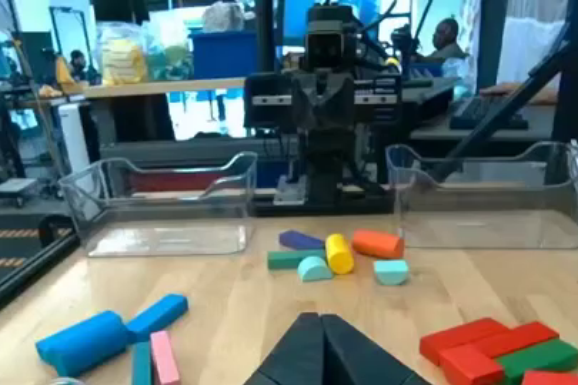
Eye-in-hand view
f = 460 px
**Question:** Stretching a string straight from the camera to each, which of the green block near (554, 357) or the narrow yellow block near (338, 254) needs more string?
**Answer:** the narrow yellow block

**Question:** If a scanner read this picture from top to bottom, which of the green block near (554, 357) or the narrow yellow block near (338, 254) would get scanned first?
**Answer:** the narrow yellow block

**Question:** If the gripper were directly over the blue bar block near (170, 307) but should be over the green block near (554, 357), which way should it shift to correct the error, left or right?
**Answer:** right

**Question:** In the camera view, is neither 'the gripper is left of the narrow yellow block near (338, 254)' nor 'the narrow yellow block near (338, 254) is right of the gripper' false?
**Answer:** yes

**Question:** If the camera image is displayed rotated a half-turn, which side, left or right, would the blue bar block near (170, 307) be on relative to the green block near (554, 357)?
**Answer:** right

